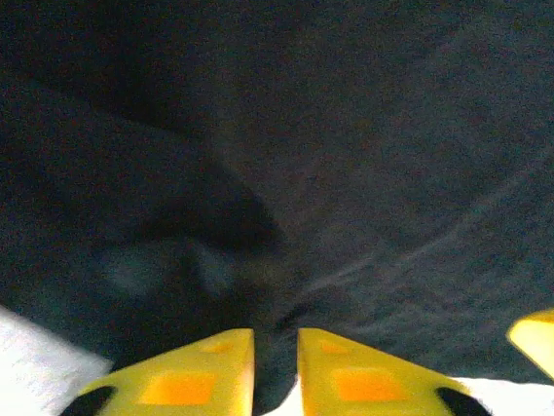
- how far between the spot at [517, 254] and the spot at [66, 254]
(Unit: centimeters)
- 26.1 centimeters
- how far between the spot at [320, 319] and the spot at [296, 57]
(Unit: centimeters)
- 12.3 centimeters
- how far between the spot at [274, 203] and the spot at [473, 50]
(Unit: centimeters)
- 10.3 centimeters
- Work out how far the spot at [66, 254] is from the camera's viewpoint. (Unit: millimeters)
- 118 millimeters
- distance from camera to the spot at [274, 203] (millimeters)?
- 145 millimeters
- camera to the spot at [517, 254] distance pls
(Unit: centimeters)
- 25.1 centimeters
